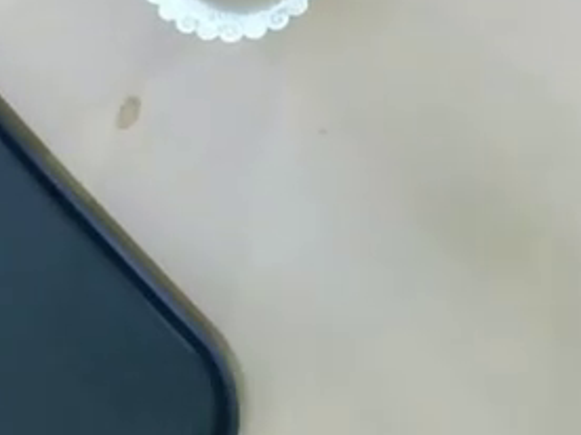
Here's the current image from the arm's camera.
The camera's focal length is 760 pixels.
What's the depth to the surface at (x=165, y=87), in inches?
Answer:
Approximately 14.7 inches
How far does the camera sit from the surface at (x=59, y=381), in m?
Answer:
Approximately 0.377 meters
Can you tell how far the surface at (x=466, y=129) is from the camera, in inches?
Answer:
Approximately 14.1 inches
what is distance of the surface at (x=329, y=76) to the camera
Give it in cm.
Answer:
Approximately 36.4 centimeters
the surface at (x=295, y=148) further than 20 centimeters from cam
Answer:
Yes
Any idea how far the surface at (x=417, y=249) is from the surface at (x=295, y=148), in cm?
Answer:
Approximately 7.6 centimeters
